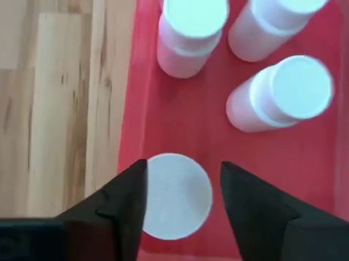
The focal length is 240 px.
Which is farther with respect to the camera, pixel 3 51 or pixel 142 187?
pixel 3 51

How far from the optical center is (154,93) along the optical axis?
0.195 metres

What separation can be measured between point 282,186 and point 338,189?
5.1cm

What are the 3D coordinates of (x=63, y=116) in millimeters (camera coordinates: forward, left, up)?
(186, 89, 11)

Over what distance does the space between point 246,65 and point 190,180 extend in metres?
0.128

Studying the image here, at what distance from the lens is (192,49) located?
5.57 inches

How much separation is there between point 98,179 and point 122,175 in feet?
0.359

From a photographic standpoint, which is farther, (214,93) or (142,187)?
(214,93)

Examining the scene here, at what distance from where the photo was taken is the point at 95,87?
0.626 feet

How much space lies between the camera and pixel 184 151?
19.3 centimetres

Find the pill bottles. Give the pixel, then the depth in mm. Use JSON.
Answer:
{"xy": [280, 93], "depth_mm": 130}

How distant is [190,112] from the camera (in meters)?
0.197

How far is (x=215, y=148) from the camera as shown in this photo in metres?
0.196

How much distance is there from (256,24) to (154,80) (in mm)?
85

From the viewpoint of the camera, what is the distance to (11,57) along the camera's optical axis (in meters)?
0.186

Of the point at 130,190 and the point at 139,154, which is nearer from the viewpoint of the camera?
the point at 130,190

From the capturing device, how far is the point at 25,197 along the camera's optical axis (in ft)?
0.584

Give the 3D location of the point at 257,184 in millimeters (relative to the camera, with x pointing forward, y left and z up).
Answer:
(81, -28, -19)
